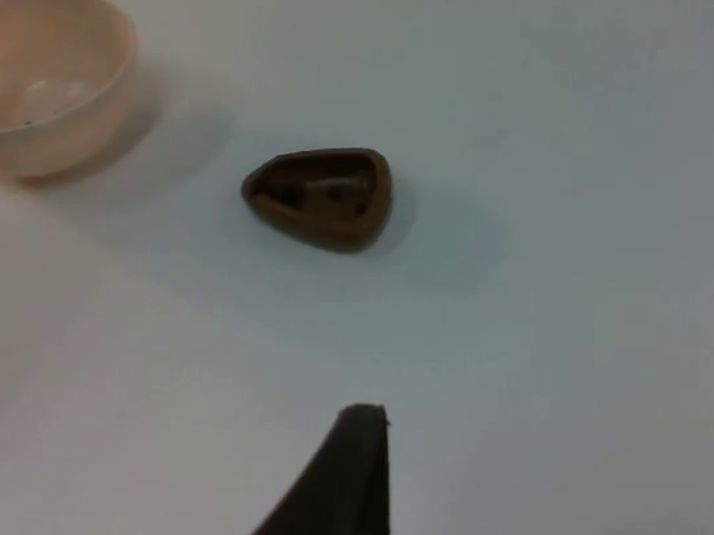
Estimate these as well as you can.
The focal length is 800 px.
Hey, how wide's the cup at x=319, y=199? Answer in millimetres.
approx. 91 millimetres

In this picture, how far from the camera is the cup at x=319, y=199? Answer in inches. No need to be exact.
approx. 21 inches

